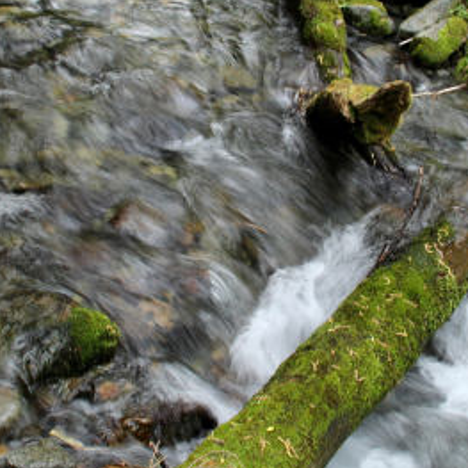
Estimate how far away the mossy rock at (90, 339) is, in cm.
338.5
